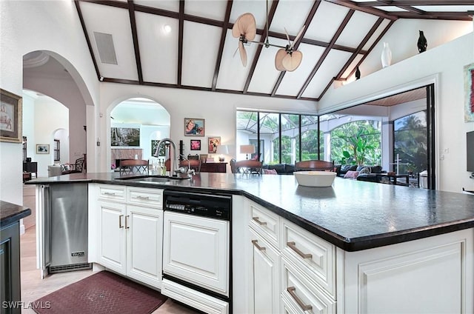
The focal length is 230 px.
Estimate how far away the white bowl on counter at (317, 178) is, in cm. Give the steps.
Edge pixels: (294, 176), (336, 176)
Actual size ≈ 26.5 cm
Size in the image = 336 - 294 = 42 px
Distance = focal length × actual size / size in the image = 230 × 26.5 / 42 = 145.1 cm
